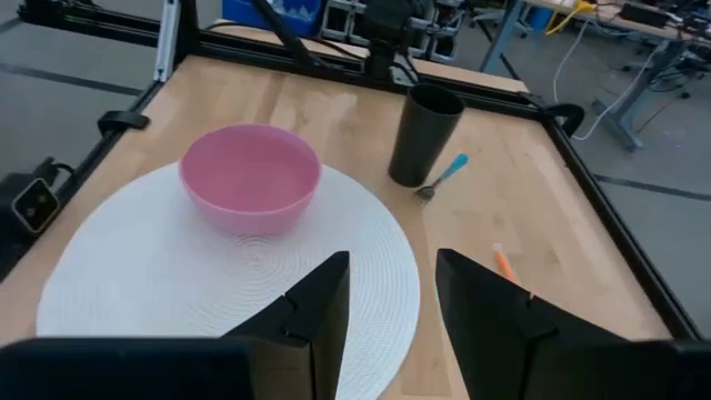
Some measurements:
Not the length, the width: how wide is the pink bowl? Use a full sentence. The real-world width of the pink bowl is close to 0.145 m.
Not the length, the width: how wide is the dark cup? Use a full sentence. The real-world width of the dark cup is close to 0.064 m.
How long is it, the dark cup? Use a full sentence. The object referred to as the dark cup is roughly 0.140 m long.
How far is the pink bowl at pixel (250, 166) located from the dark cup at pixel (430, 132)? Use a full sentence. The estimated distance from the dark cup at pixel (430, 132) to the pink bowl at pixel (250, 166) is 0.231 m.
